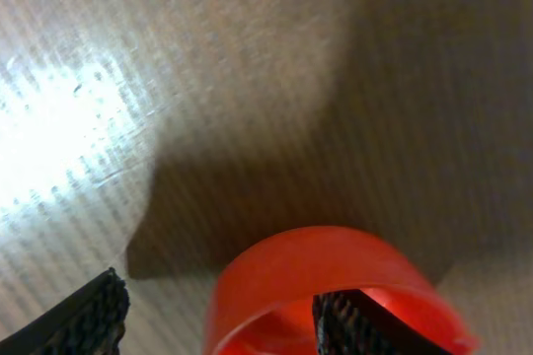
Prompt: Looking at the image, is the red cup situated on the gripper's left or right?
Response: right

Prompt: Depth to the red cup, please. In inches, please. A rough figure will do. Digits only.
Response: 3

